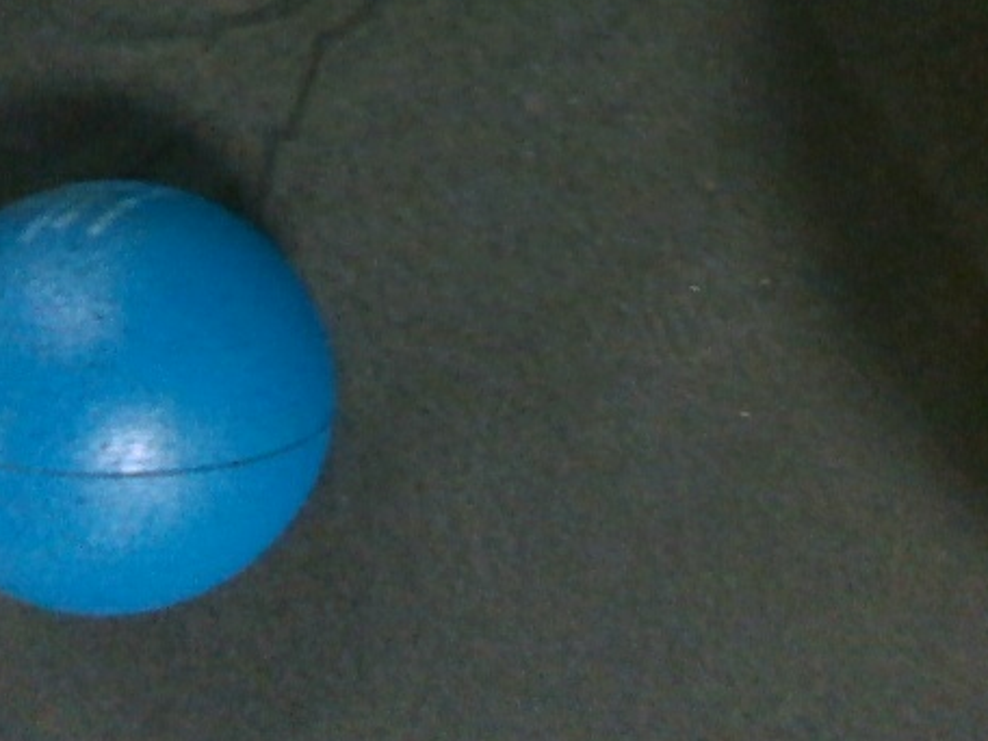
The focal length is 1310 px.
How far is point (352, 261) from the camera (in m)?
0.221
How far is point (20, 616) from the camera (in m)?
0.222
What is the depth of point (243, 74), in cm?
22.3
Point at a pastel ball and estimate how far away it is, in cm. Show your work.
Location: (111, 384)
Edges: (13, 205), (206, 590)
Apparent size = √((206 - 13)² + (590 - 205)²) = 431 px
Real size ≈ 5.8 cm
Depth = focal length × real size / apparent size = 1310 × 5.8 / 431 = 17.6 cm
